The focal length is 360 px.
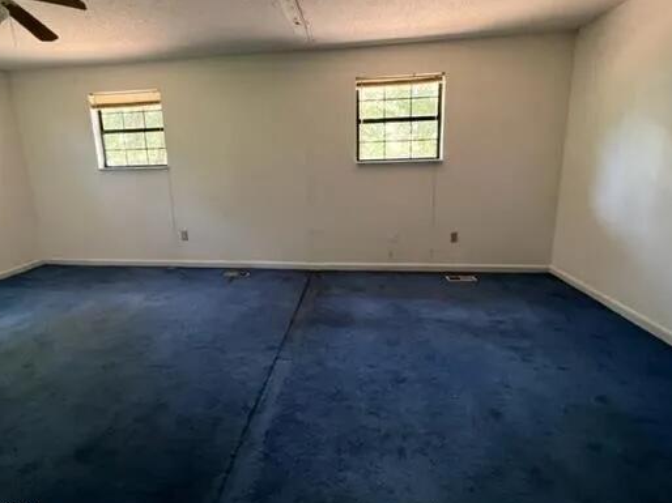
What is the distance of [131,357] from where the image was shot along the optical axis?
2409 mm

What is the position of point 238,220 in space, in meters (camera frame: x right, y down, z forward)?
(-1.20, -0.39, 4.24)

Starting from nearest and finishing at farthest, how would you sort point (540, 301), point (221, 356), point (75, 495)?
point (75, 495) < point (221, 356) < point (540, 301)

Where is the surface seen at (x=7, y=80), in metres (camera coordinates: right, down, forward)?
(-4.04, -2.10, 3.97)

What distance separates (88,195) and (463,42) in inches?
187

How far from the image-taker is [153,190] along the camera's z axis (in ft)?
13.9

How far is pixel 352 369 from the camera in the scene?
232cm

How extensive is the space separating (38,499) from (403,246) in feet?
11.6

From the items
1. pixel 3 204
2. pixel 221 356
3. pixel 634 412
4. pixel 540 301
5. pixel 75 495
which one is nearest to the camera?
pixel 75 495

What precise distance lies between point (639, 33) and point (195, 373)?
4.00 metres

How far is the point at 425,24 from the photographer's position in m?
3.11

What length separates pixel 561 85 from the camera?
3.63 meters

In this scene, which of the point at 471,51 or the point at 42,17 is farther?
the point at 471,51

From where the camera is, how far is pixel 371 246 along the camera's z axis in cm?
419

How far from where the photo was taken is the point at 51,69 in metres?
3.94

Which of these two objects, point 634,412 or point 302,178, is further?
point 302,178

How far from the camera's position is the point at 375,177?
4.01 metres

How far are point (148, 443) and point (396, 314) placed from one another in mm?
2025

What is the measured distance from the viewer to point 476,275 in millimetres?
4067

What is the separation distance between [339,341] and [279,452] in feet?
3.48

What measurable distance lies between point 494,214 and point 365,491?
3297 mm

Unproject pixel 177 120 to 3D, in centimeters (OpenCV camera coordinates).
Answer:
(-189, -156, 400)
